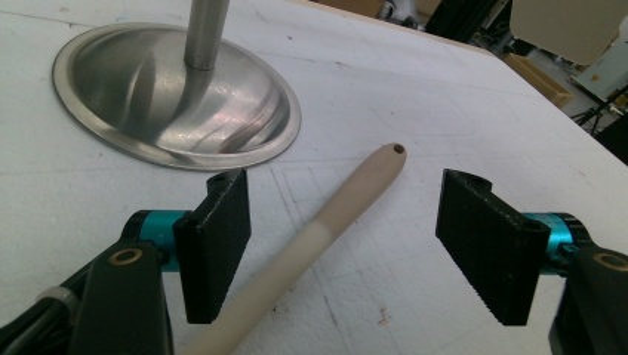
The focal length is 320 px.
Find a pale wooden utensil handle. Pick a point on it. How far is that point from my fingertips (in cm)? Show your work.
Where the fingertips would meet: pixel (343, 195), depth ≈ 11.2 cm
Pale wooden utensil handle: pixel (375, 173), depth ≈ 20.0 cm
Ahead = object depth - fingertip depth = 20.0 - 11.2 = 8.8 cm
Right of the fingertips ≈ 2.8 cm
Down from the fingertips ≈ -0.8 cm
Straight-line distance = √(ahead² + right² + down²) = √(8.8² + 2.8² + (-0.8)²) = 9.3 cm
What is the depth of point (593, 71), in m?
4.160
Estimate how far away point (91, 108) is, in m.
0.160
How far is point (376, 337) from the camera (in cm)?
14.3
